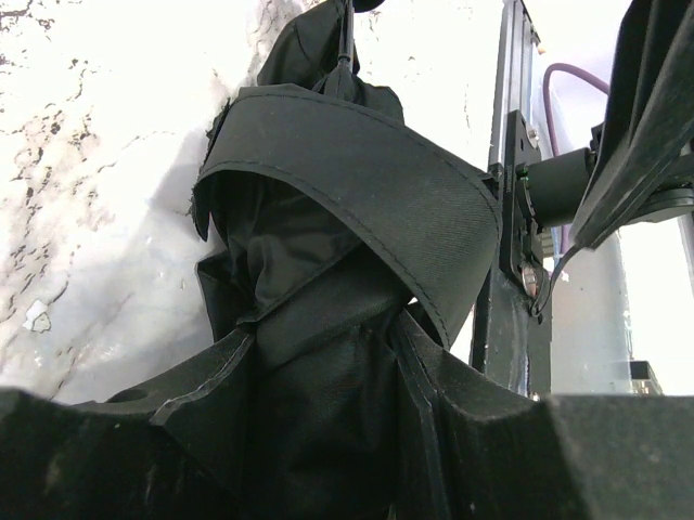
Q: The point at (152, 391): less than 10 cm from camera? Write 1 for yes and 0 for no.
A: 1
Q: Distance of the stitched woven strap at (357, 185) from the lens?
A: 10.1 cm
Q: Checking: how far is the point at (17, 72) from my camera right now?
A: 10.6 cm
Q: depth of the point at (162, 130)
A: 13.4 cm
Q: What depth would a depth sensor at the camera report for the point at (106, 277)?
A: 11.4 cm
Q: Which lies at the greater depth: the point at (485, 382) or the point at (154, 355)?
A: the point at (154, 355)
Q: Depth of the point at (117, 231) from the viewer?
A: 11.8 cm
